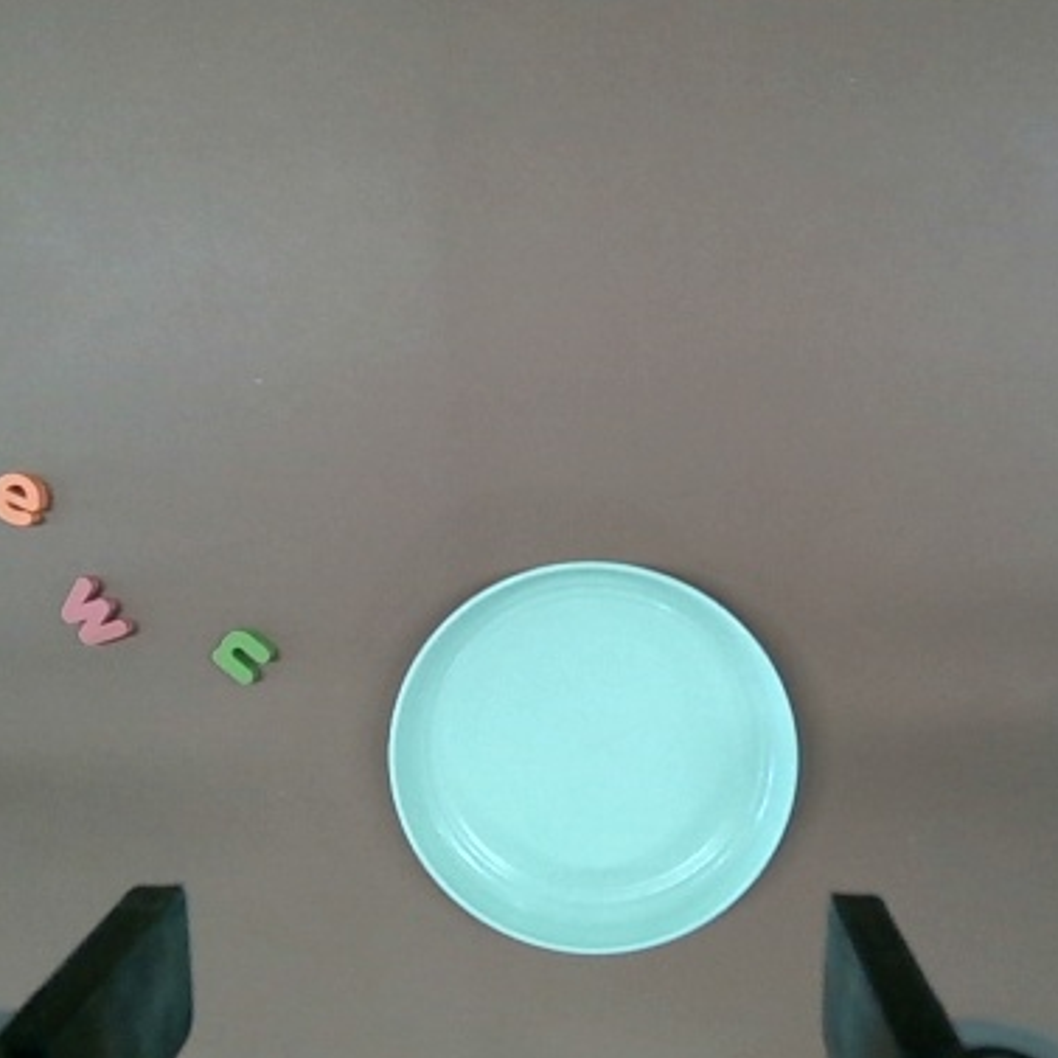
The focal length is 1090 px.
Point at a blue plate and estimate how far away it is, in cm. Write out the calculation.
Pixel: (596, 742)
Edge pixels: (391, 757), (795, 757)
Size in the image = 795 - 391 = 404 px
Actual size: about 19.7 cm
Depth = focal length * actual size / size in the image = 1090 * 19.7 / 404 = 53.2 cm
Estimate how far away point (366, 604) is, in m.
0.55
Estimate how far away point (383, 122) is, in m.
0.52
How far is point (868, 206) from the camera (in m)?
0.51
